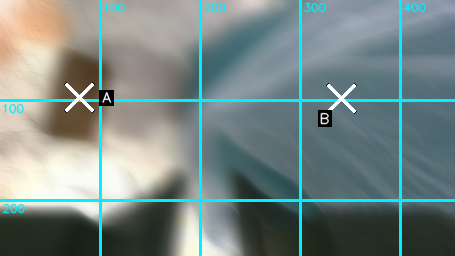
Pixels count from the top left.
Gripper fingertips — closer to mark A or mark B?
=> mark B
